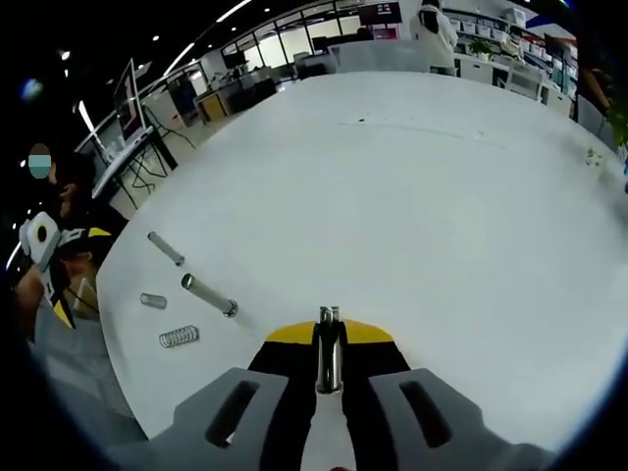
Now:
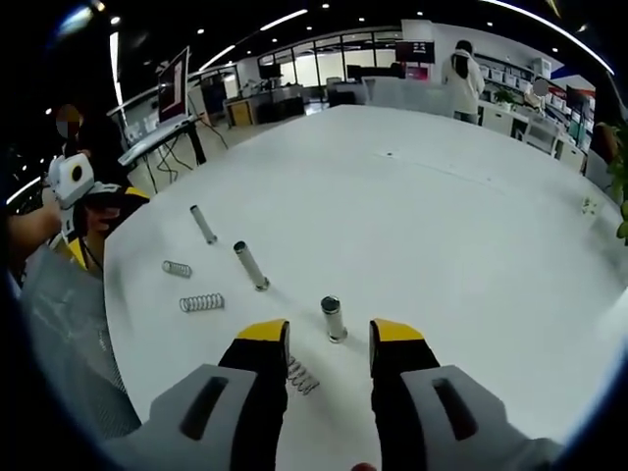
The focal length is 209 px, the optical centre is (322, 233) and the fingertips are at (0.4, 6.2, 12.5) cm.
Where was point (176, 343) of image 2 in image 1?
[166, 380]
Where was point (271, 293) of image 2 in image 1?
[240, 318]
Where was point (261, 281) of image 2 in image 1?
[227, 306]
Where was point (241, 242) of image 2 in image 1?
[189, 276]
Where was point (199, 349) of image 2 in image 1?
[184, 382]
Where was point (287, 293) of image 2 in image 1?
[256, 315]
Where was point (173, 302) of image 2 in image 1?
[154, 338]
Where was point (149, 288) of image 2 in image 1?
[135, 324]
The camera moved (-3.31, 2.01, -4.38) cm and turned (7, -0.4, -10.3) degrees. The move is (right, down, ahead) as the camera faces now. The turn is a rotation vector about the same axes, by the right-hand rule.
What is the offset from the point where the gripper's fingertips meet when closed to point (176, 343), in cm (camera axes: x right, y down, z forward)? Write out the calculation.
In image 1: (166, 380)
Lens distortion: too large to triangulate
Estimated depth: about 15.2 cm
Right of the camera: about -15.0 cm
Down from the camera: about 11.4 cm
Offset = (right, down, depth) - fingertips = (-15.0, 11.4, 15.2) - (0.4, 6.2, 12.5) = (-15.4, 5.2, 2.7) cm
Between the fingers? no
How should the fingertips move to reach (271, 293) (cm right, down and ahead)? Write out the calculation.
In image 1: (240, 318)
Lens distortion: too large to triangulate
Estimated depth: about 19.4 cm
Right of the camera: about -5.0 cm
Down from the camera: about 5.9 cm
Offset = (right, down, depth) - fingertips = (-5.0, 5.9, 19.4) - (0.4, 6.2, 12.5) = (-5.4, -0.3, 6.9) cm
Between the fingers? no
